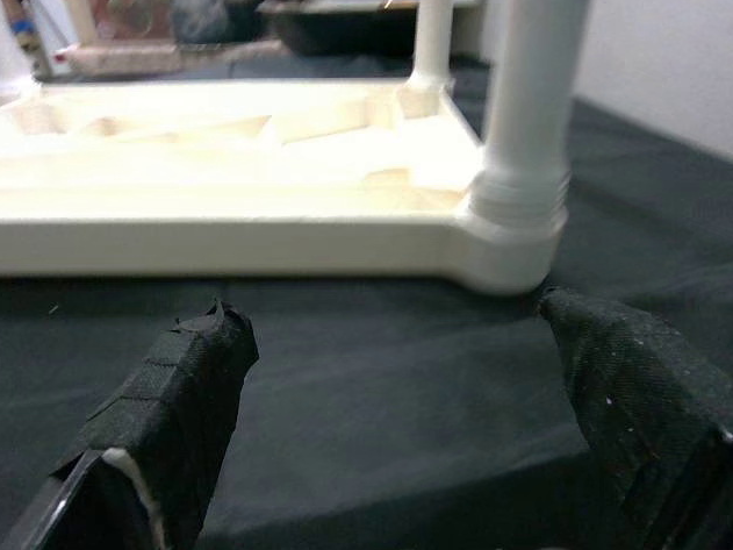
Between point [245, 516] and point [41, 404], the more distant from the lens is point [41, 404].
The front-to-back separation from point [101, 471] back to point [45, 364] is one hundred twenty millimetres.
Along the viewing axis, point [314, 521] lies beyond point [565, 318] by thirty-three millimetres.
